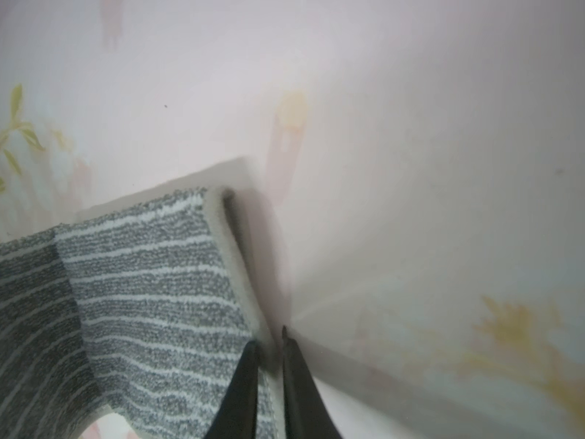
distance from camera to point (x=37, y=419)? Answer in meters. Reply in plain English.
Looking through the camera, point (x=37, y=419) is about 0.126 m away.
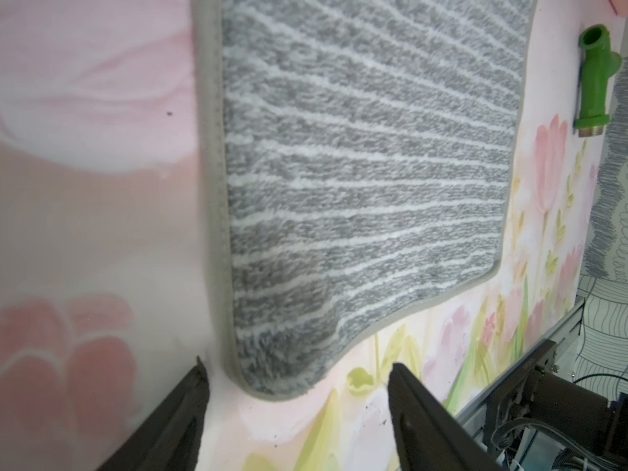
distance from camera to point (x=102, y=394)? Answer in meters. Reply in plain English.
Looking through the camera, point (x=102, y=394) is about 0.078 m away.
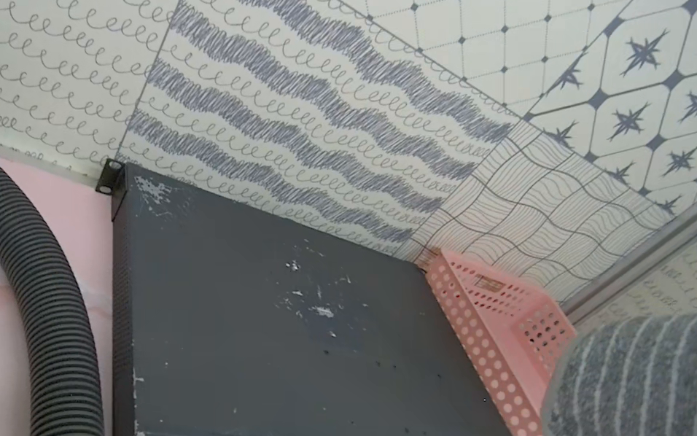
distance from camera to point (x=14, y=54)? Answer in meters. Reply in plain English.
Looking through the camera, point (x=14, y=54) is about 0.427 m away.
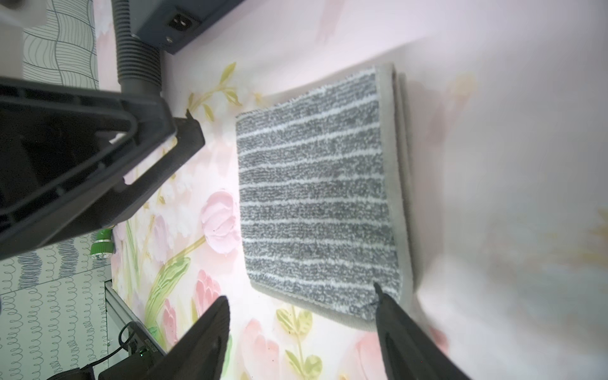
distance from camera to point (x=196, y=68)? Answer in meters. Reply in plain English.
Looking through the camera, point (x=196, y=68) is about 0.253 m away.
